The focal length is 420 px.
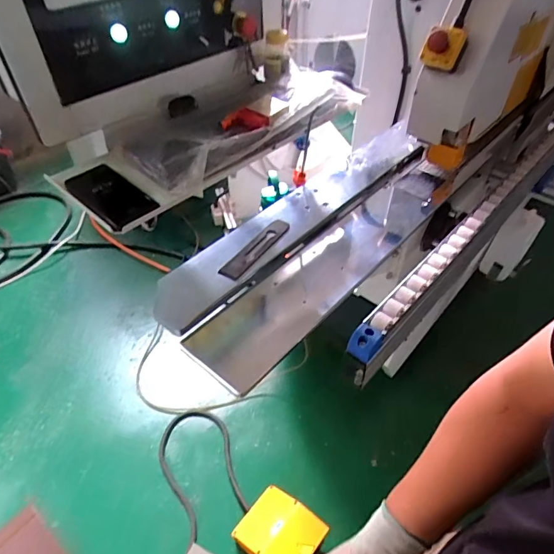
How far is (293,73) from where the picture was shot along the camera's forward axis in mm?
921

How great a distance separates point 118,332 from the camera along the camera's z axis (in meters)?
1.857

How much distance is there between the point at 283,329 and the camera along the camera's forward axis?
1563 mm

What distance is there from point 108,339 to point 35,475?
0.605m

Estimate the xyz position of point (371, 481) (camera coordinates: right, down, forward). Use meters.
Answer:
(0.318, 0.687, 1.424)

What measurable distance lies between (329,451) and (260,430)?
255 millimetres

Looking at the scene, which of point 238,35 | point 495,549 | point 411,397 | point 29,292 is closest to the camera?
point 495,549

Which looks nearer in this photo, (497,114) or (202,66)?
(202,66)

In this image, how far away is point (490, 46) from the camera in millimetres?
900

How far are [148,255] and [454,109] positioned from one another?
157.0 centimetres

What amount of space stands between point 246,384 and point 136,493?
20.19 inches

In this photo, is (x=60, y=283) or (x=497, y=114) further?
(x=60, y=283)

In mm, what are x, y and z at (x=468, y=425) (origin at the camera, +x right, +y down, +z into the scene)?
(195, 151, 432)

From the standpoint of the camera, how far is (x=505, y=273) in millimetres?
1784

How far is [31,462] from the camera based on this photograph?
1.367m

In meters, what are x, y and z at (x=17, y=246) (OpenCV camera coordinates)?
(-1.303, -0.155, 2.132)

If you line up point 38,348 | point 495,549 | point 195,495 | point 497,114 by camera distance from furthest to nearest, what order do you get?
point 38,348 → point 195,495 → point 497,114 → point 495,549

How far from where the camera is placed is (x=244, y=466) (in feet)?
4.752

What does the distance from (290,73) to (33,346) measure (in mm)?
1548

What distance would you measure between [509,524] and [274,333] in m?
1.265

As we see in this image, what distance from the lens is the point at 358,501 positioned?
1.399 meters

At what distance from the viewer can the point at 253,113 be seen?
0.779m

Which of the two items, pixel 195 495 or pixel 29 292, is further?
pixel 29 292
